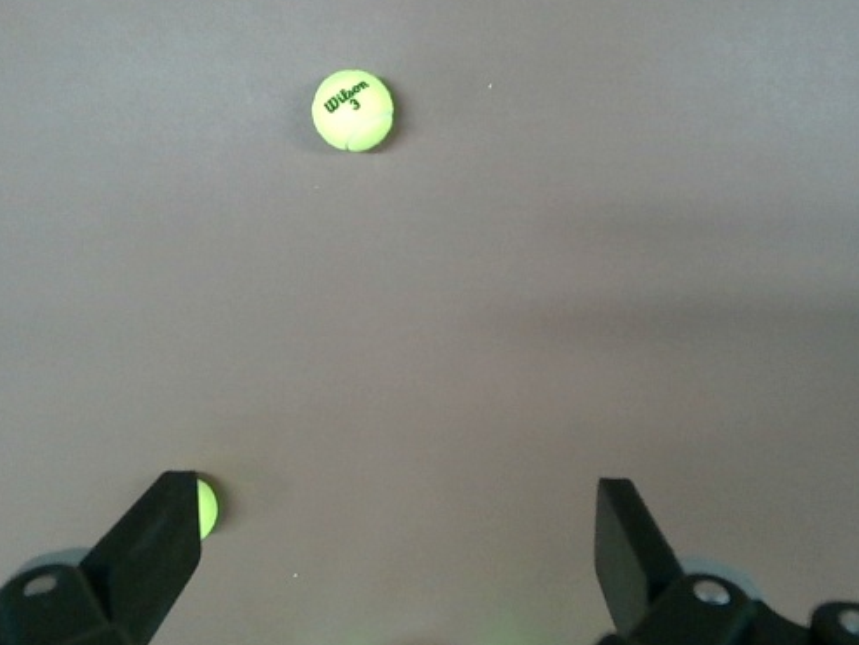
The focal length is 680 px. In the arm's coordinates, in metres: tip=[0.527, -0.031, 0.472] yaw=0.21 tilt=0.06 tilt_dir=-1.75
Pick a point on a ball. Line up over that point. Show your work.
Ball: at (352, 108)
Going straight down, the gripper lands at: (441, 255)
Offset right in the image ~ -0.069 m
Offset up in the image ~ 0.131 m
Image right, in the arm's axes = (cos(yaw), sin(yaw)) = (cos(0.21), sin(0.21)) = (0.978, 0.208)
Image up, in the arm's axes = (-sin(yaw), cos(yaw)) = (-0.208, 0.978)
Move = offset right * image right + offset up * image up = -0.069 * (0.978, 0.208) + 0.131 * (-0.208, 0.978) = (-0.095, 0.114) m
Target = tip + move = (0.527, -0.031) + (-0.095, 0.114) = (0.432, 0.083) m
Length of the move = sqrt((-0.095)**2 + 0.114**2) = 0.148 m
Lined up already (within 0.02 m)? 0.148 >= 0.02, so no
